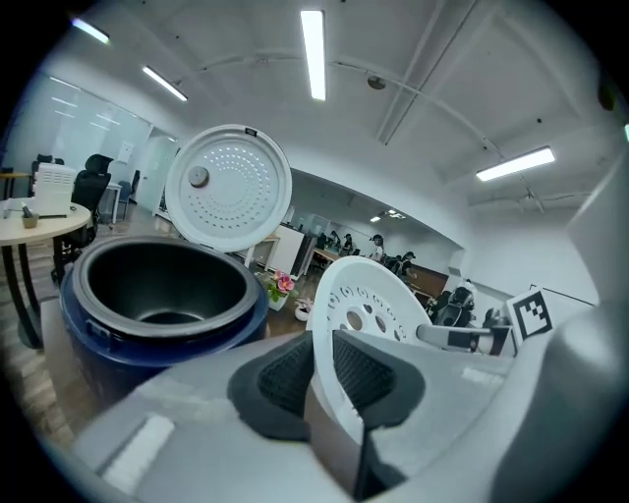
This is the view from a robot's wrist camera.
Measured from the camera, the closer of the spot at (343, 340) and the spot at (455, 260) is the spot at (343, 340).
Between the spot at (312, 200) and the spot at (399, 208), the greater distance from the camera belongs to the spot at (312, 200).
The distance from the camera to the spot at (401, 146) is 2.43 m.
Measured from the camera, the spot at (345, 184) is 2.66 m away.
The camera sees the spot at (436, 165) at a depth of 2.34 m.
